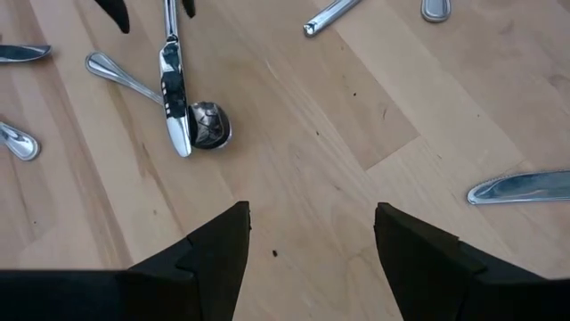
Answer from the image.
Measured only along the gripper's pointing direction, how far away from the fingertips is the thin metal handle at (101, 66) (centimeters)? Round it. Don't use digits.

Nineteen centimetres

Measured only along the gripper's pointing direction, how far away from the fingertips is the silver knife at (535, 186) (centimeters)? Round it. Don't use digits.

Seven centimetres

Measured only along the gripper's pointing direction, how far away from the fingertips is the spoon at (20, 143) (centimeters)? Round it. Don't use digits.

Sixteen centimetres

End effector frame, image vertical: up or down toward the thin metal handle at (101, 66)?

Up

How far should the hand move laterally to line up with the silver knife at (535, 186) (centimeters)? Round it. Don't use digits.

Fifteen centimetres to the right

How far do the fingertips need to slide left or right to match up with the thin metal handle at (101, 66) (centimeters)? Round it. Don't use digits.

Nineteen centimetres to the left

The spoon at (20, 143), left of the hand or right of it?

Left

